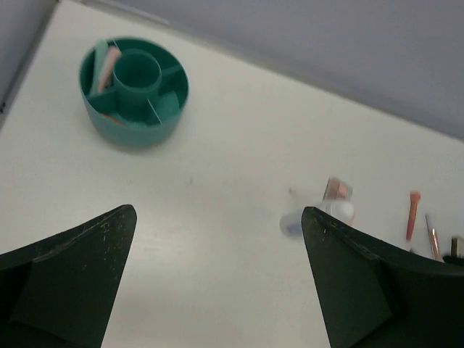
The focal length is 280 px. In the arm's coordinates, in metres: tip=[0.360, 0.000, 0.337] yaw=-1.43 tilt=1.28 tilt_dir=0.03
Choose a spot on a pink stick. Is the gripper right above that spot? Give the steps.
Pink stick: pixel (107, 67)
Spot straight below the gripper: (154, 260)
Offset right in the picture ≈ -0.102 m
Offset up in the picture ≈ 0.252 m
Picture right, in the arm's axes = (cos(yaw), sin(yaw)) = (cos(-1.43), sin(-1.43)) = (0.140, -0.990)
Picture up, in the arm's axes = (-sin(yaw), cos(yaw)) = (0.990, 0.140)
Move = offset right × picture right + offset up × picture up = -0.102 × (0.140, -0.990) + 0.252 × (0.990, 0.140) = (0.235, 0.136) m
New position = tip + move = (0.360, 0.000) + (0.235, 0.136) = (0.595, 0.136) m
Length of the move = √(0.235² + 0.136²) = 0.272 m
Lined up (within 0.02 m)? 0.272 ≥ 0.02, so no
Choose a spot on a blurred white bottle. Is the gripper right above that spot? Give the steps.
Blurred white bottle: pixel (337, 209)
Spot straight below the gripper: (154, 260)
Offset right in the picture ≈ 0.218 m
Offset up in the picture ≈ 0.062 m
Picture right, in the arm's axes = (cos(yaw), sin(yaw)) = (cos(-1.43), sin(-1.43)) = (0.140, -0.990)
Picture up, in the arm's axes = (-sin(yaw), cos(yaw)) = (0.990, 0.140)
Move = offset right × picture right + offset up × picture up = 0.218 × (0.140, -0.990) + 0.062 × (0.990, 0.140) = (0.092, -0.207) m
New position = tip + move = (0.360, 0.000) + (0.092, -0.207) = (0.452, -0.207) m
Length of the move = √(0.092² + (-0.207)²) = 0.227 m
Lined up (within 0.02 m)? 0.227 ≥ 0.02, so no
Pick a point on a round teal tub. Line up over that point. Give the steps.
Round teal tub: pixel (135, 90)
Spot straight below the gripper: (154, 260)
Offset right in the picture ≈ -0.058 m
Offset up in the picture ≈ 0.201 m
Picture right, in the arm's axes = (cos(yaw), sin(yaw)) = (cos(-1.43), sin(-1.43)) = (0.140, -0.990)
Picture up, in the arm's axes = (-sin(yaw), cos(yaw)) = (0.990, 0.140)
Move = offset right × picture right + offset up × picture up = -0.058 × (0.140, -0.990) + 0.201 × (0.990, 0.140) = (0.191, 0.086) m
New position = tip + move = (0.360, 0.000) + (0.191, 0.086) = (0.551, 0.086) m
Length of the move = √(0.191² + 0.086²) = 0.209 m
Lined up already (within 0.02 m)? 0.209 ≥ 0.02, so no
